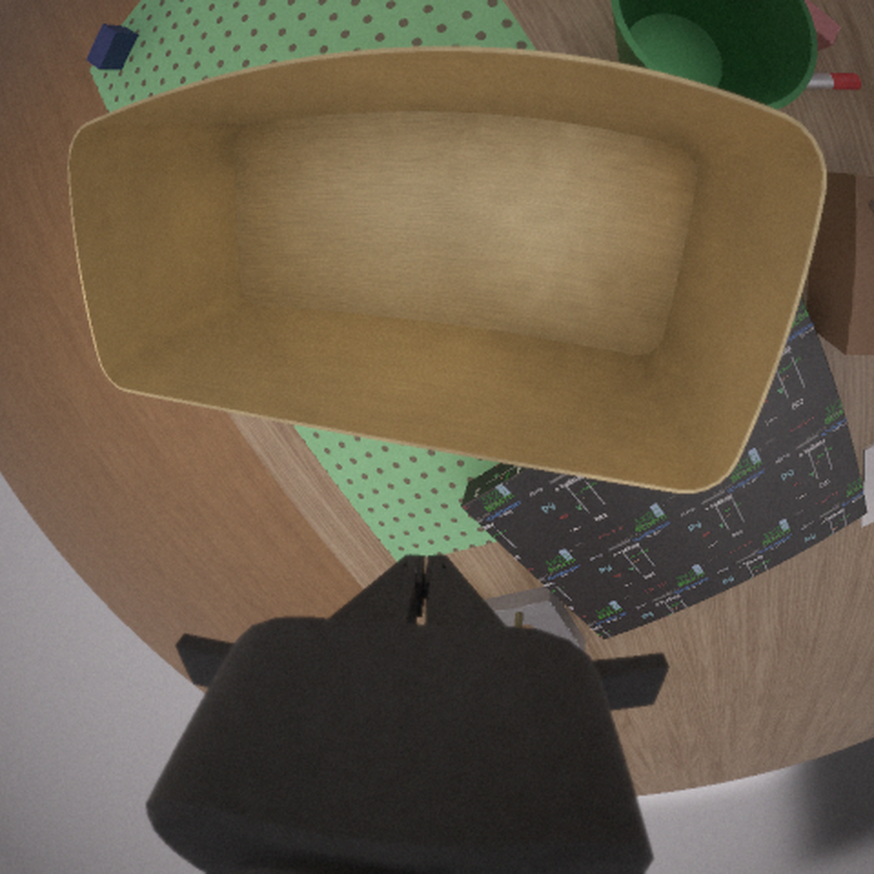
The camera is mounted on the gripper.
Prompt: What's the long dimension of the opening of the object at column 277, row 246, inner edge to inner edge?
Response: about 278 mm

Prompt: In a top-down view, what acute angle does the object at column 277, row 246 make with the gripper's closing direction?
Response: about 4 degrees

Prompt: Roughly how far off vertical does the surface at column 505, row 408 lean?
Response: about 0 degrees

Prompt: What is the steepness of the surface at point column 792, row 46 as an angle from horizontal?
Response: about 80 degrees

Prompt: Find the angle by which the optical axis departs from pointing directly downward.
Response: about 35 degrees

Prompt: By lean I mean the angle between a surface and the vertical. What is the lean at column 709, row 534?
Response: about 90 degrees

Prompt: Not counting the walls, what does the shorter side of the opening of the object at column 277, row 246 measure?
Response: about 126 mm

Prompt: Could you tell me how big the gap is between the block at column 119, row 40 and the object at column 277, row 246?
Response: about 148 mm

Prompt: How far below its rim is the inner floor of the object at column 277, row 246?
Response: about 128 mm

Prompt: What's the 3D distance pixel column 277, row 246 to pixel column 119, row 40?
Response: about 228 mm

